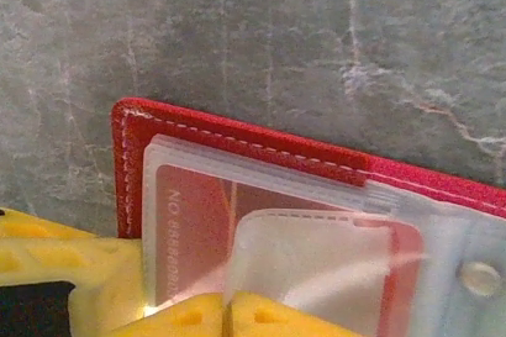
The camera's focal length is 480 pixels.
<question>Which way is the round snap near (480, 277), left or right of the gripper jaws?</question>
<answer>Right.</answer>
